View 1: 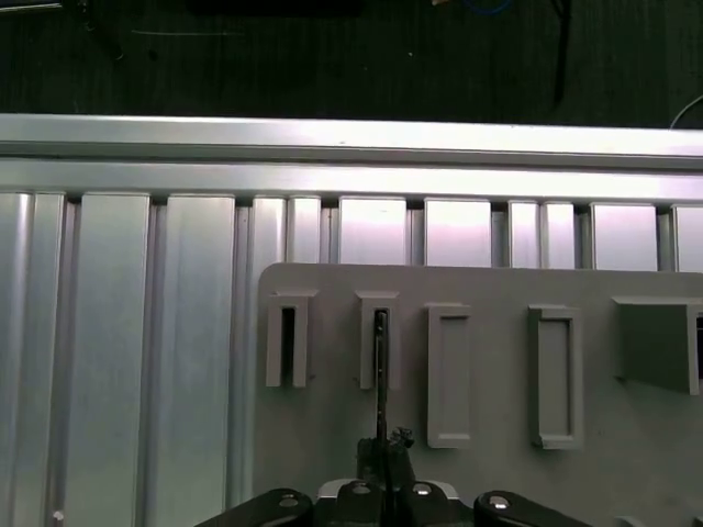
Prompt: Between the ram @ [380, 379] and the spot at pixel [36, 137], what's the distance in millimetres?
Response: 187

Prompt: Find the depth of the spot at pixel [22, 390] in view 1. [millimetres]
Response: 190

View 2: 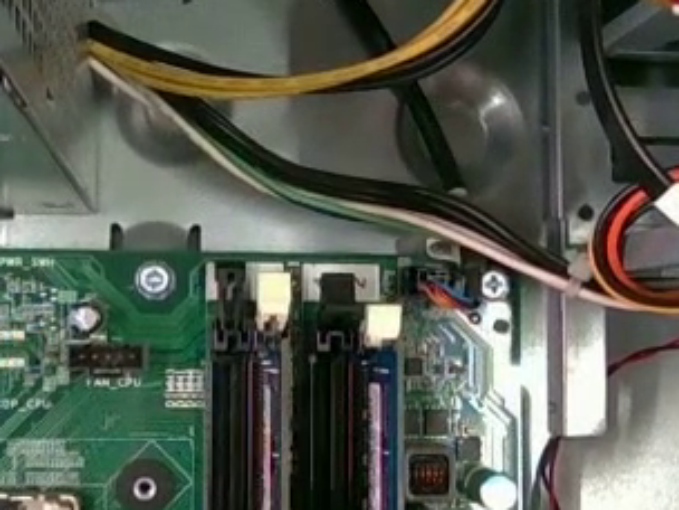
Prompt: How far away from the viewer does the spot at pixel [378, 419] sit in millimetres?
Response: 171

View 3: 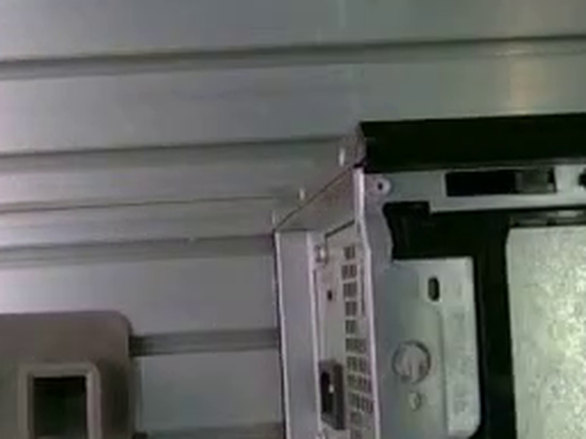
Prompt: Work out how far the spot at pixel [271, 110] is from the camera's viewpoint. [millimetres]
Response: 388

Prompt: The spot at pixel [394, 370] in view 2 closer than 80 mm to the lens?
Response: no

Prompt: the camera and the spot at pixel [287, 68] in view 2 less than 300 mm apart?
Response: yes

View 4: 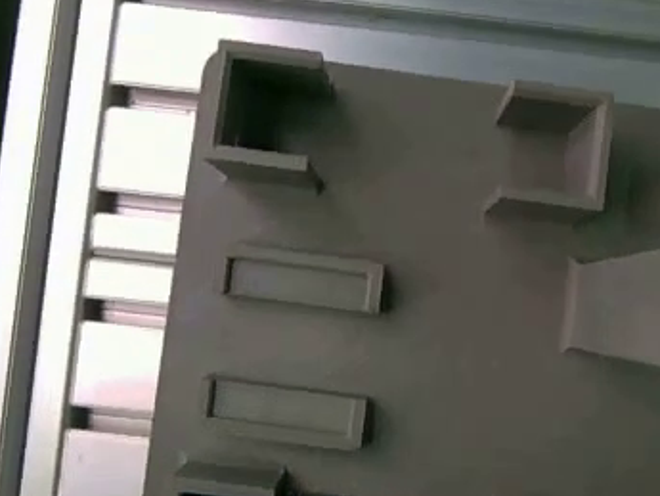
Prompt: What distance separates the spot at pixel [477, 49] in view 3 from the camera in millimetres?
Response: 405

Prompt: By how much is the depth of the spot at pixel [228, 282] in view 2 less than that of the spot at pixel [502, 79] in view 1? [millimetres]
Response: 837

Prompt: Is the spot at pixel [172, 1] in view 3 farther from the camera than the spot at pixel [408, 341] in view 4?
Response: yes

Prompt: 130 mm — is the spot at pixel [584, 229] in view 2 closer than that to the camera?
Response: no

